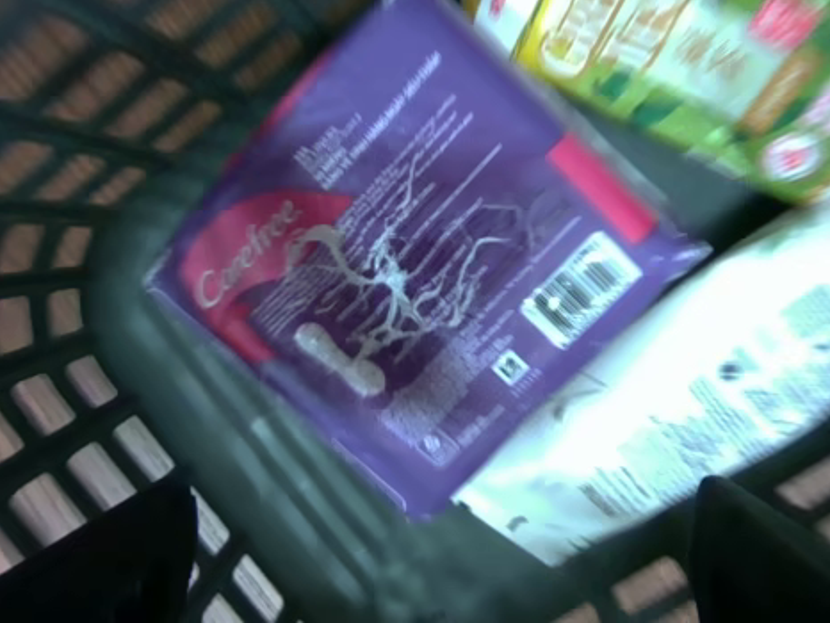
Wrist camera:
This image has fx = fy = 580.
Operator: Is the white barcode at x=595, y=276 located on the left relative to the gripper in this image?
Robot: nope
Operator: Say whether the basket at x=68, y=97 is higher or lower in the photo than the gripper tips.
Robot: higher
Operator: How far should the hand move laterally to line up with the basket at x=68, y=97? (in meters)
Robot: left: 0.098 m
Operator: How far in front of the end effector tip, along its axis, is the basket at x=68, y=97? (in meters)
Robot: 0.093 m
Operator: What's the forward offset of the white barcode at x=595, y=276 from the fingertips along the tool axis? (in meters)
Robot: 0.093 m
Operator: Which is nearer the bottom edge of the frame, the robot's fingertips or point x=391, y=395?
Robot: the robot's fingertips
